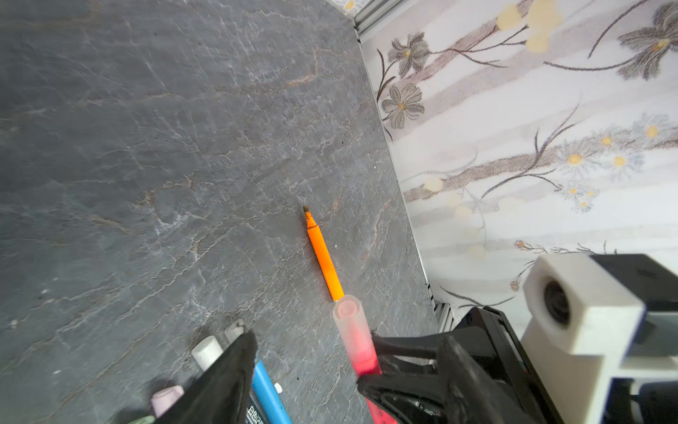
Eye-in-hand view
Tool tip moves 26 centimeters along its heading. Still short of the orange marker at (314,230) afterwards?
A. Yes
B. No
B.
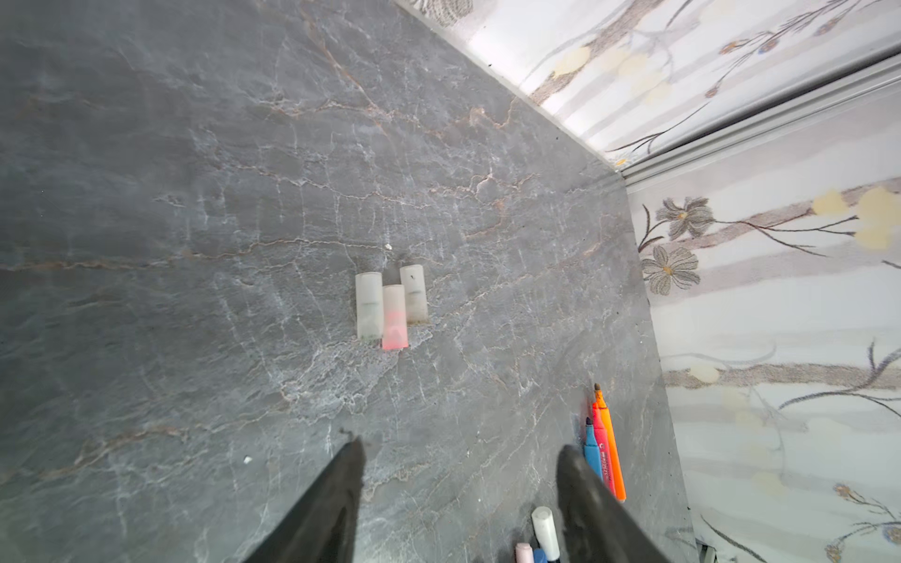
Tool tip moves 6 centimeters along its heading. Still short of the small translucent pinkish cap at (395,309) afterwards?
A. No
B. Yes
B.
